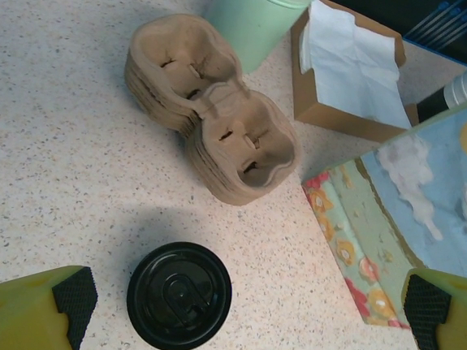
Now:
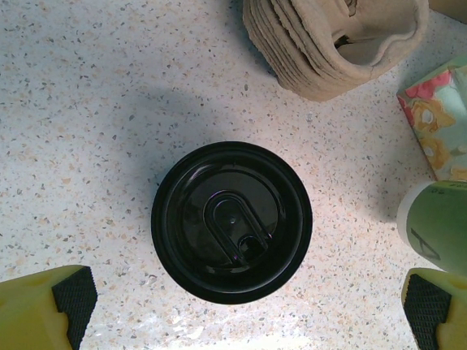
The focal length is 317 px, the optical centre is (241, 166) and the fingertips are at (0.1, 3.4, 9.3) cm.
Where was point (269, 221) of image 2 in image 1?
[206, 294]
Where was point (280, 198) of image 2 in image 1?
[214, 278]
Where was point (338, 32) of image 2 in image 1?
[248, 160]
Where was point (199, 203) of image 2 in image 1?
[159, 283]
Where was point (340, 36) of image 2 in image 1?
[250, 163]
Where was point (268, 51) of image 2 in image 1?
[202, 178]
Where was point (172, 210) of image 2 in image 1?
[141, 290]
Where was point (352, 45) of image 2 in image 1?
[256, 169]
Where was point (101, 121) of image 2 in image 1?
[90, 231]
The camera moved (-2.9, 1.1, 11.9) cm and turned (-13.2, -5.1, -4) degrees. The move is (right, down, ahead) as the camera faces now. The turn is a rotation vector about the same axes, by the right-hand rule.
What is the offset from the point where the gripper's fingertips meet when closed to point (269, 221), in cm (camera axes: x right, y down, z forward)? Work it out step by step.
Match in image 1: (206, 294)
Lens distortion: small
With the camera's turn undone = (206, 294) rotated by (13.2, 5.1, 4) degrees = (230, 213)
Disparity in x = 230 − 269 = -39 px
Pixels from centre = 230 − 241 = -11 px
Depth = (focal length × move right − pixels from centre × move ahead) ÷ disparity = (317 × (-2.9) − (-11) × 11.9) ÷ (-39) = (-919.3 − (-130.9)) ÷ (-39) = -788.4 ÷ (-39) = 20.2 cm
Right of the camera = (x − centre x) × depth ÷ focal length = (269 − 241) × 20.2 ÷ 317 = 1.8 cm
Down from the camera = (y − centre y) × depth ÷ focal length = (221 − 166) × 20.2 ÷ 317 = 3.5 cm
Offset = (right, down, depth) − fingertips = (1.8, 3.5, 20.2) − (0.1, 3.4, 9.3) = (1.7, 0.1, 10.9) cm
Between the fingers? no
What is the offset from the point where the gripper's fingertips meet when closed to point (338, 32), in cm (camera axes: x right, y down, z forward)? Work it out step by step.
Match in image 1: (248, 160)
Lens distortion: small
With the camera's turn undone = (248, 160) rotated by (13.2, 5.1, 4) degrees = (280, 87)
Disparity in x = 280 − 338 = -58 px
Pixels from centre = 280 − 241 = 39 px
Depth = (focal length × move right − pixels from centre × move ahead) ÷ disparity = (317 × (-2.9) − 39 × 11.9) ÷ (-58) = (-919.3 − 464.1) ÷ (-58) = -1383.4 ÷ (-58) = 23.9 cm
Right of the camera = (x − centre x) × depth ÷ focal length = (338 − 241) × 23.9 ÷ 317 = 7.3 cm
Down from the camera = (y − centre y) × depth ÷ focal length = (32 − 166) × 23.9 ÷ 317 = -10.1 cm
Offset = (right, down, depth) − fingertips = (7.3, -10.1, 23.9) − (0.1, 3.4, 9.3) = (7.2, -13.5, 14.6) cm
Between the fingers? no
